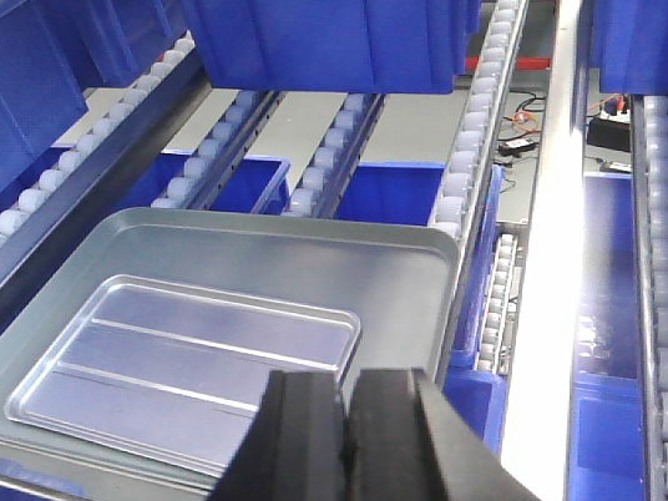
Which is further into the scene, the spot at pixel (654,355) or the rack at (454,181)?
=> the rack at (454,181)
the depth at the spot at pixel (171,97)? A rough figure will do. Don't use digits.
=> twenty-nine inches
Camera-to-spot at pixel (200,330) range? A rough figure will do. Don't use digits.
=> nineteen inches
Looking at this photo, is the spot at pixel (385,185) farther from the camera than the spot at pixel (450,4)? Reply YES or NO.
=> YES
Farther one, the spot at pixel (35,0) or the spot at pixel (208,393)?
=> the spot at pixel (35,0)
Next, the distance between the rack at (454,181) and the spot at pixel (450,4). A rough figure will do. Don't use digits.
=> seven inches
